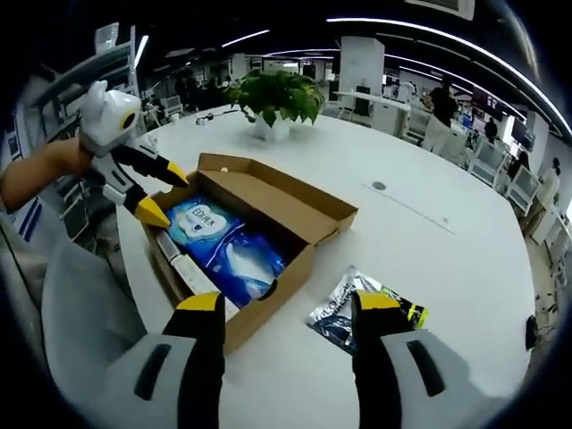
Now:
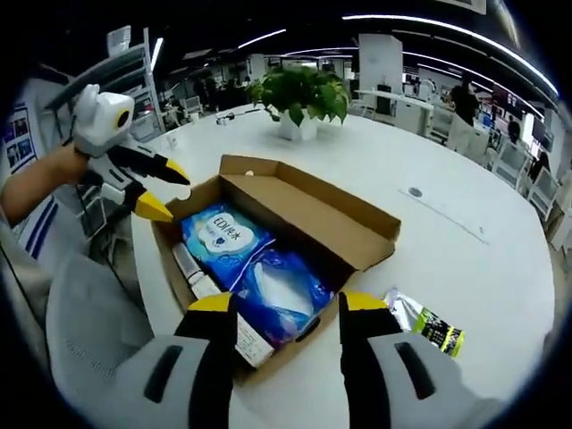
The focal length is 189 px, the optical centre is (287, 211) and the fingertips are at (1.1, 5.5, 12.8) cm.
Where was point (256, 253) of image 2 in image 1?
[228, 235]
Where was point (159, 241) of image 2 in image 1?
[147, 233]
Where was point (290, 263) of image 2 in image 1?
[255, 242]
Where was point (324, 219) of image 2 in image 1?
[288, 207]
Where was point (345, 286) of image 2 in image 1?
[299, 259]
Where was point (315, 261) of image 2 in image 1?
[276, 239]
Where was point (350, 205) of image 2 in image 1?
[313, 196]
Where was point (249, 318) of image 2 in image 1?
[221, 286]
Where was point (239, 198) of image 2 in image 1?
[214, 191]
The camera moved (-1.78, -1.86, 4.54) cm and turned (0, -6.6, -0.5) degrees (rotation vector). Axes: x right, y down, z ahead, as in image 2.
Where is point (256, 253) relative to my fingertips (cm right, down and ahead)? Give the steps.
Same point in image 1: (228, 235)
Lens distortion: small
With the camera's turn undone = (228, 235) rotated by (0, 6.6, 0.5) degrees = (251, 234)
Shift in y = 234 - 253 = -19 px
Pixels from centre = 234 - 211 = 23 px
Depth = (focal length * move down - pixels from centre * move ahead) / shift = (189 * (-1.86) - 23 * 4.54) / (-19) = (-351.54 - 104.42) / (-19) = -455.96 / (-19) = 24.0 cm
Right of the camera ~ -4.0 cm
Down from the camera ~ 5.5 cm
From the fingertips = (right, down, depth) - fingertips = (-4.0, 5.5, 24.0) - (1.1, 5.5, 12.8) = (-5.1, 0.0, 11.2) cm
Would closing now pinch that exact spot? no
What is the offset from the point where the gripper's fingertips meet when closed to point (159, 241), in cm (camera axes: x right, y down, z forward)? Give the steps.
Same point in image 1: (147, 233)
Lens distortion: too large to triangulate
Estimated depth ~ 22.9 cm
Right of the camera ~ -18.8 cm
Down from the camera ~ 4.5 cm
From the fingertips = (right, down, depth) - fingertips = (-18.8, 4.5, 22.9) - (1.1, 5.5, 12.8) = (-19.9, -1.0, 10.1) cm
Would closing now pinch that exact spot? no
